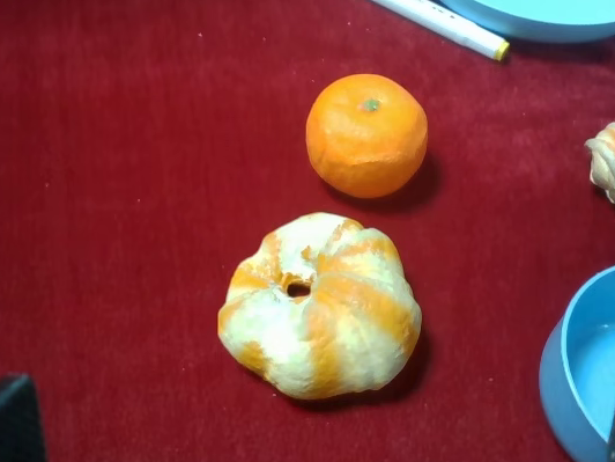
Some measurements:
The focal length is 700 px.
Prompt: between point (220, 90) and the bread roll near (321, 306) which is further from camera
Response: Point (220, 90).

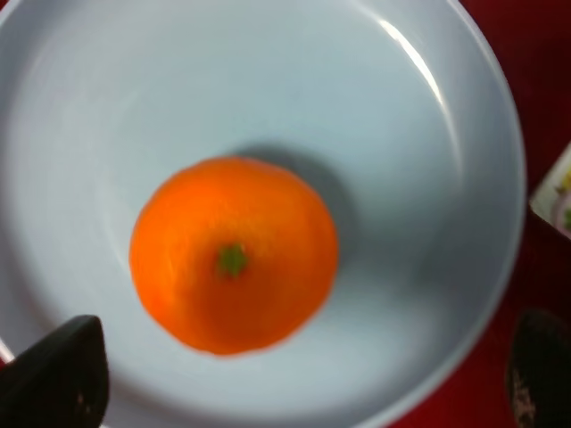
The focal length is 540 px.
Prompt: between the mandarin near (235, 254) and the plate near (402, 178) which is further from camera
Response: The plate.

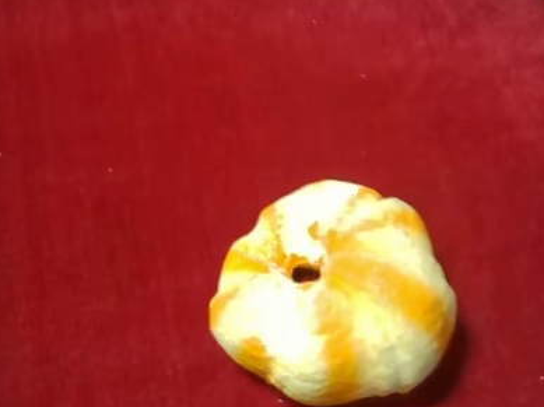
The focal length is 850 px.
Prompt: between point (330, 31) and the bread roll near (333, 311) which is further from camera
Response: Point (330, 31).

